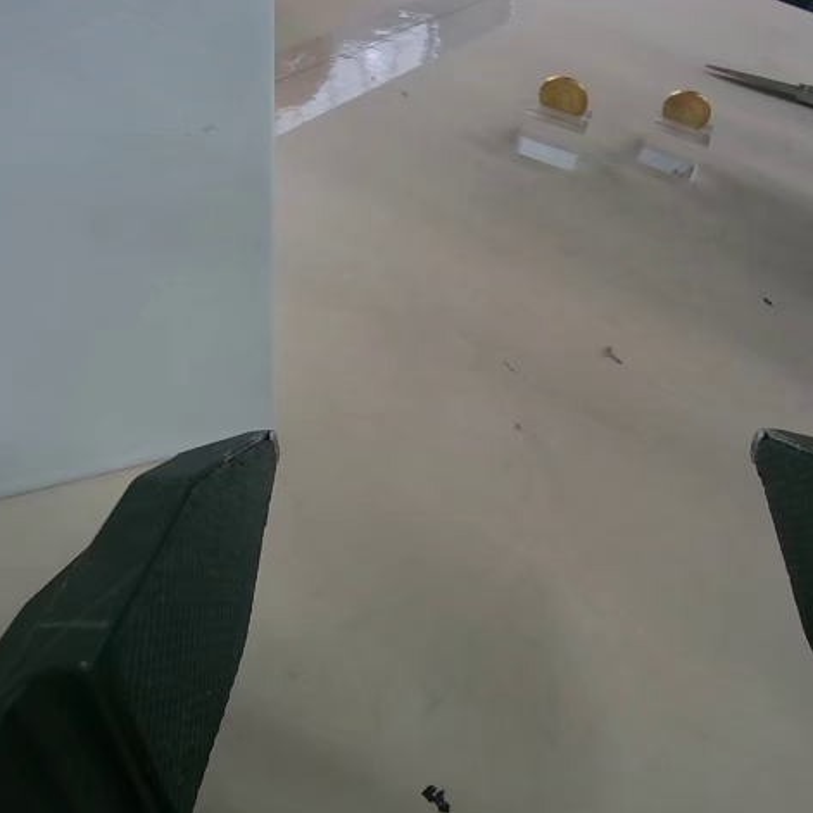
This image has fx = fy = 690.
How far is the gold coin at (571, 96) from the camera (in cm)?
31.5
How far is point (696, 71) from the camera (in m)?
0.45
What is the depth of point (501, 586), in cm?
14.8
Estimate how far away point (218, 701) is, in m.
0.08
